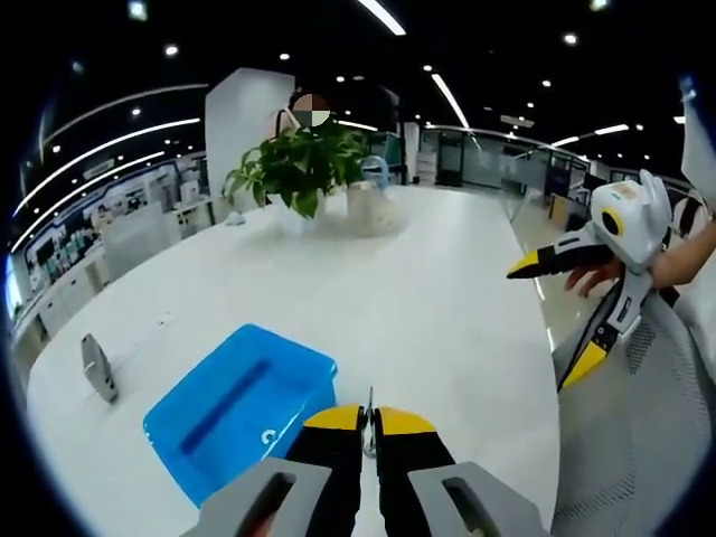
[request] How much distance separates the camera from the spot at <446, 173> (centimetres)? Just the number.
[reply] 495.9
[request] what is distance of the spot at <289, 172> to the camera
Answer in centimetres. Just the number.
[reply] 50.2
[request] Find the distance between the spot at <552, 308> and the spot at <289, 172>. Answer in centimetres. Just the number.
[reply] 220.7
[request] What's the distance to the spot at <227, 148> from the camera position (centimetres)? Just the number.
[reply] 251.0
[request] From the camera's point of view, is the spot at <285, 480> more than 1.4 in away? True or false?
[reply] true
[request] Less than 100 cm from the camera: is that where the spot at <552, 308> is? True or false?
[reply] false
